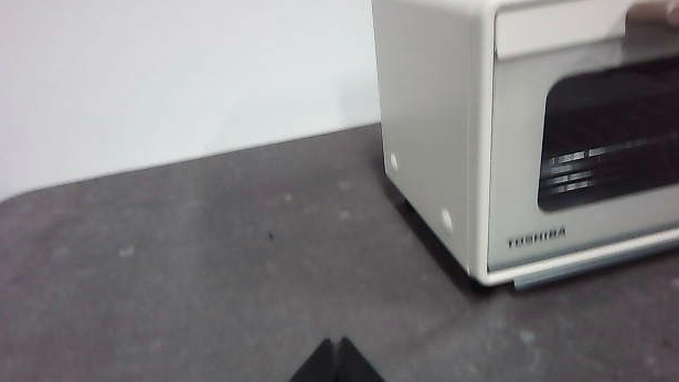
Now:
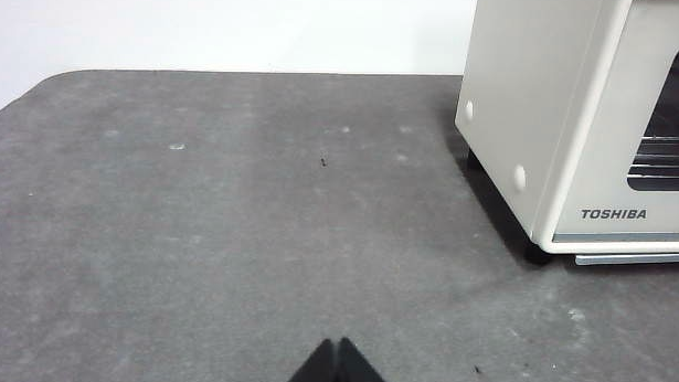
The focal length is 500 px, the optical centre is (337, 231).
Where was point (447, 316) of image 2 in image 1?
[408, 366]
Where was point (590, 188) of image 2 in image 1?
[507, 219]
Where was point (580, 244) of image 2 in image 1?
[513, 271]
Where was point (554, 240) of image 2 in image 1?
[489, 272]
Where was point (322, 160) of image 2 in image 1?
[270, 234]
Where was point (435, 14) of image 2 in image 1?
[350, 72]
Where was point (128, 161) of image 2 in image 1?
[80, 277]
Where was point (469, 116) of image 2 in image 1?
[395, 167]
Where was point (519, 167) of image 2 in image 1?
[444, 210]
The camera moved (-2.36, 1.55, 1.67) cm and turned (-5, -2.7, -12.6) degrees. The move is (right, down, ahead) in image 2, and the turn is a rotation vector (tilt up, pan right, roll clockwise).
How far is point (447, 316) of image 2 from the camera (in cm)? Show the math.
Same point in image 1: (408, 366)
Lens distortion: small
With the camera's turn undone = (408, 366) rotated by (5, 2.7, 12.6) degrees = (404, 336)
Disparity in x = 404 - 447 = -43 px
Pixels from centre = 404 - 337 = 67 px
Depth = (focal length * move right - pixels from centre * move ahead) / disparity = (500 * (-2.36) - 67 * 1.67) / (-43) = (-1180 - 111.89) / (-43) = -1291.89 / (-43) = 30.0 cm
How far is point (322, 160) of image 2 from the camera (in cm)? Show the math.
Same point in image 1: (270, 234)
Lens distortion: small
With the camera's turn undone = (270, 234) rotated by (5, 2.7, 12.6) degrees = (299, 179)
Disparity in x = 299 - 322 = -23 px
Pixels from centre = 299 - 337 = -38 px
Depth = (focal length * move right - pixels from centre * move ahead) / disparity = (500 * (-2.36) - (-38) * 1.67) / (-23) = (-1180 - (-63.46)) / (-23) = -1116.54 / (-23) = 48.5 cm
